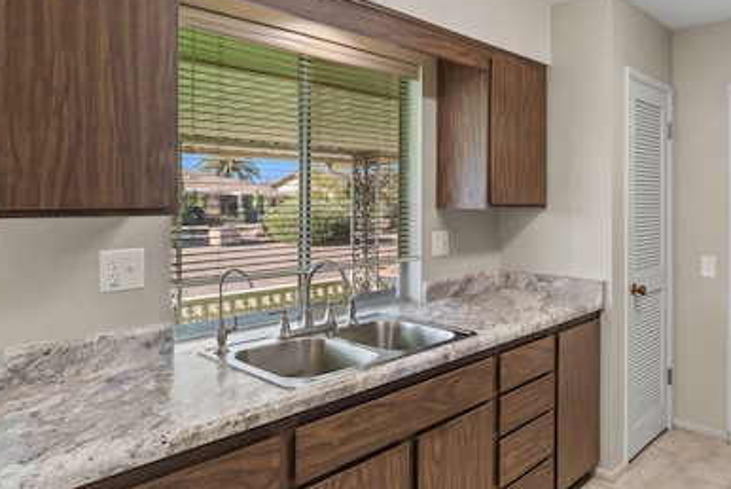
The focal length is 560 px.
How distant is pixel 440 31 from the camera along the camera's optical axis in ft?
7.82

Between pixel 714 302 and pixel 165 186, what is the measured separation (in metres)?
3.12

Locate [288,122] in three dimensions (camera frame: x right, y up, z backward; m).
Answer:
(-0.30, 0.49, -2.29)

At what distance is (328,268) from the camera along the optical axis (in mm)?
2485

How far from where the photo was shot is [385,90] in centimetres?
265

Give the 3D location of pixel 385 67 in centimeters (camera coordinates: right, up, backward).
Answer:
(10, 81, -253)

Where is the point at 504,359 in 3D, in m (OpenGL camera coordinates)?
(0.56, -0.45, -2.21)

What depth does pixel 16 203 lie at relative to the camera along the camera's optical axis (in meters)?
1.37

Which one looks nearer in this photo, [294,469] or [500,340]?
[294,469]

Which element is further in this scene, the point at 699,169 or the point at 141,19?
the point at 699,169

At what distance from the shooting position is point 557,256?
115 inches

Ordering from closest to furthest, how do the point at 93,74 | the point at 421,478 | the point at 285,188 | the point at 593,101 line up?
the point at 93,74, the point at 421,478, the point at 285,188, the point at 593,101

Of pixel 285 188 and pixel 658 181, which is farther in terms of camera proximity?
pixel 658 181

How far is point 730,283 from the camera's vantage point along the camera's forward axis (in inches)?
122

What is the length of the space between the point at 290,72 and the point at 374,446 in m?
1.44

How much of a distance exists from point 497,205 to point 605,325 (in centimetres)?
86

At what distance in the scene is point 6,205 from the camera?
4.46ft

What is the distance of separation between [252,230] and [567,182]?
1.67 m

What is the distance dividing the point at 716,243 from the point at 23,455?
11.1 feet

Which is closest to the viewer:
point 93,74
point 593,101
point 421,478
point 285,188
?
point 93,74

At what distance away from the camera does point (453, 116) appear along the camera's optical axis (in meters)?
2.74

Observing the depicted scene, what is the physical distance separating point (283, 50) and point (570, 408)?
2.04m

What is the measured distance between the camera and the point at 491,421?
2166 mm
